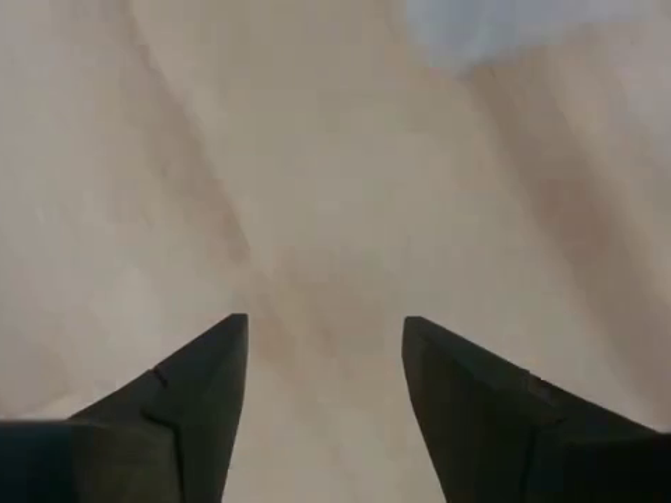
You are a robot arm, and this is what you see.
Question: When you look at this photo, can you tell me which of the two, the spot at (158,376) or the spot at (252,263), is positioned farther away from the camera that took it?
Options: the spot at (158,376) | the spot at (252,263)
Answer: the spot at (252,263)

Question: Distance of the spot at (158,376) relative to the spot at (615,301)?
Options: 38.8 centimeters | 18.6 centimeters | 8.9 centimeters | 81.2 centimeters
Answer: 18.6 centimeters

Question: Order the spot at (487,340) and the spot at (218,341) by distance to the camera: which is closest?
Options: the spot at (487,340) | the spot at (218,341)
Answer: the spot at (218,341)

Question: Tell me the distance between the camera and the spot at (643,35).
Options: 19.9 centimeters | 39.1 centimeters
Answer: 19.9 centimeters

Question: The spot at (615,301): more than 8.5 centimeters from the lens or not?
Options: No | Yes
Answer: Yes

